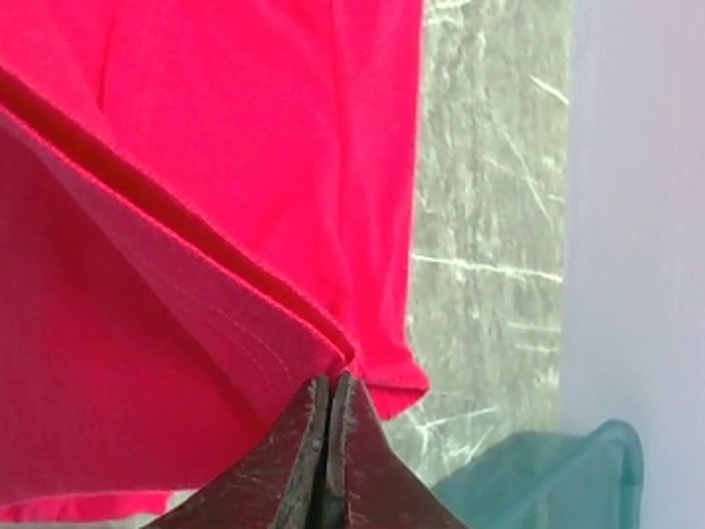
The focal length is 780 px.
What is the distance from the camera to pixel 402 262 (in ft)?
1.613

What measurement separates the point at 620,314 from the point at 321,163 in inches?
13.47

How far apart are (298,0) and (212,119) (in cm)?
8.4

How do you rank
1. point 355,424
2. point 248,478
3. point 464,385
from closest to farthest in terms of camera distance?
point 248,478 → point 355,424 → point 464,385

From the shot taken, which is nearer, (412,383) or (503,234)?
(412,383)

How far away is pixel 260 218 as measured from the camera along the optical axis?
0.402m

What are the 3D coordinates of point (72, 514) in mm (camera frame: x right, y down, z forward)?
(-120, 107, 329)

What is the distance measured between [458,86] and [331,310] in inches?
7.51

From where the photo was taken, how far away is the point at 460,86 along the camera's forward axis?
53.1 cm

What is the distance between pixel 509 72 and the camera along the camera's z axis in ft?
1.880

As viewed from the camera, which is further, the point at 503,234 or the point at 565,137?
the point at 565,137

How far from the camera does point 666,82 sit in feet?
1.947

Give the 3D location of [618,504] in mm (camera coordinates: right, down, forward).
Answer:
(229, 207, 658)

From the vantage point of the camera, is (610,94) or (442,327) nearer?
(442,327)

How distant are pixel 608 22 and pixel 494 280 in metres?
0.224

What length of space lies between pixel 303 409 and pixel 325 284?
31.1cm

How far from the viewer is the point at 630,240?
2.079 feet

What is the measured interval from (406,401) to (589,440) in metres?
0.173

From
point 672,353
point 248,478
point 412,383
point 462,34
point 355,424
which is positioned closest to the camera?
point 248,478

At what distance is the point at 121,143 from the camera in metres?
0.339

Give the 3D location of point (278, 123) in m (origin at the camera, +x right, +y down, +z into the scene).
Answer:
(-0.038, -0.072, 0.405)

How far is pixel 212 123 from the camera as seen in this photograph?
0.376 m

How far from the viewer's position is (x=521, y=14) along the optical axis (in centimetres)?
57.7
